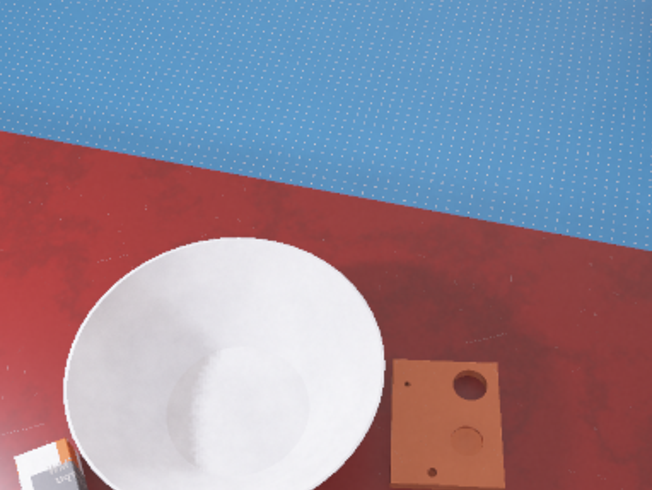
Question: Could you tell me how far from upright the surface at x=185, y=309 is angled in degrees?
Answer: 37

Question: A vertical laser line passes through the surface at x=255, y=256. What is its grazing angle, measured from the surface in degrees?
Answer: 36

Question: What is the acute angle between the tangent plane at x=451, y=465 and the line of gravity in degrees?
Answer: 90

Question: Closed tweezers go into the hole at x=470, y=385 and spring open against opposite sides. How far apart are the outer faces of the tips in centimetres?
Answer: 2.8

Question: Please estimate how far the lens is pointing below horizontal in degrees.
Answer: 52

